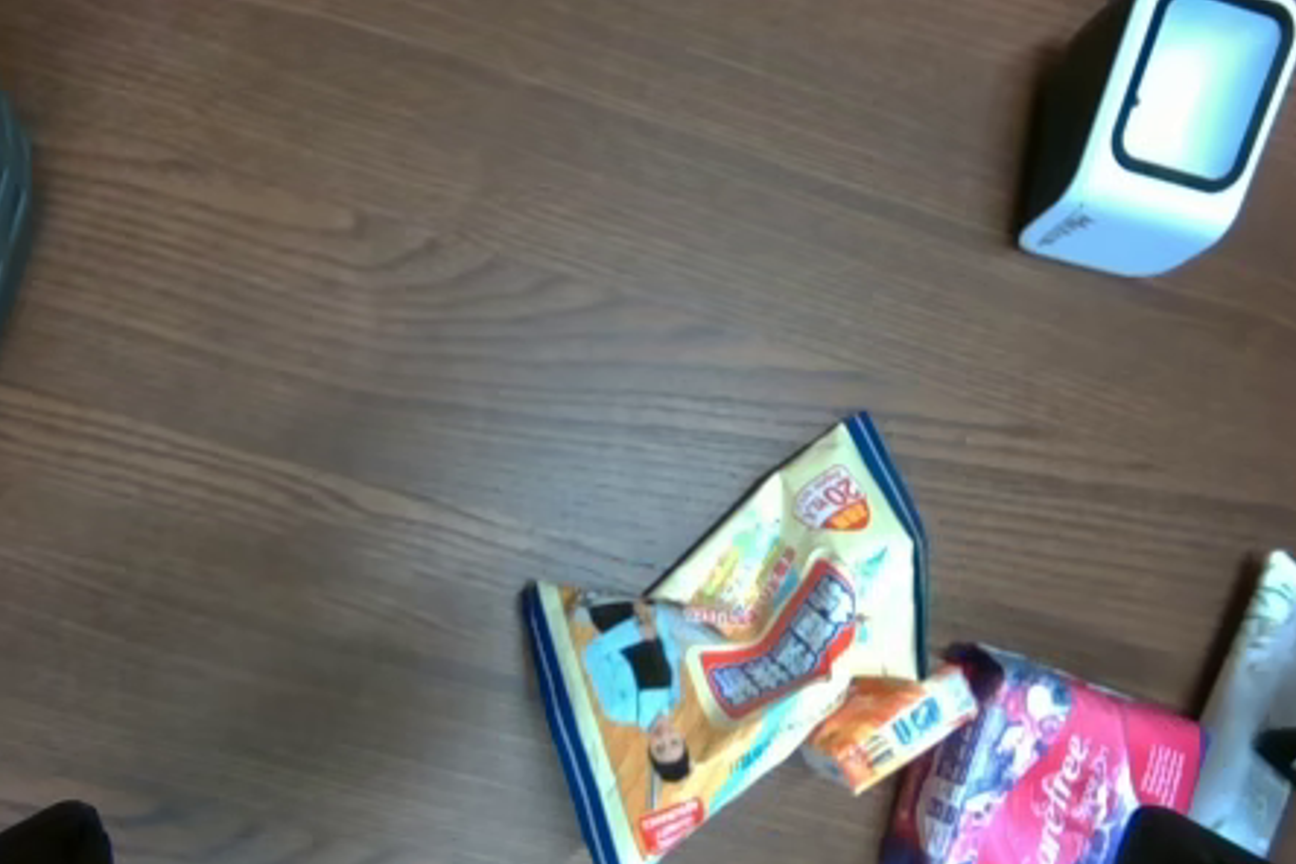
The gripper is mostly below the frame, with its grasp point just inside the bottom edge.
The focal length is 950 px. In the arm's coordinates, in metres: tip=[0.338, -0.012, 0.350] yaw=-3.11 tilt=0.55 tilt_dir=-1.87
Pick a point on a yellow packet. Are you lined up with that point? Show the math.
Yellow packet: pixel (693, 672)
Going straight down, the gripper lands at: (444, 637)
Error right in the picture ≈ 0.107 m
Error up in the picture ≈ -0.012 m
Picture right, in the arm's axes = (cos(yaw), sin(yaw)) = (cos(-3.11), sin(-3.11)) = (-1.000, -0.032)
Picture up, in the arm's axes = (-sin(yaw), cos(yaw)) = (0.032, -1.000)
Move = error right × picture right + error up × picture up = 0.107 × (-1.000, -0.032) + (-0.012) × (0.032, -1.000) = (-0.107, 0.009) m
Target = tip + move = (0.338, -0.012) + (-0.107, 0.009) = (0.231, -0.003) m
Length of the move = √((-0.107)² + 0.009²) = 0.107 m
Lined up (within 0.02 m)? 0.107 ≥ 0.02, so no
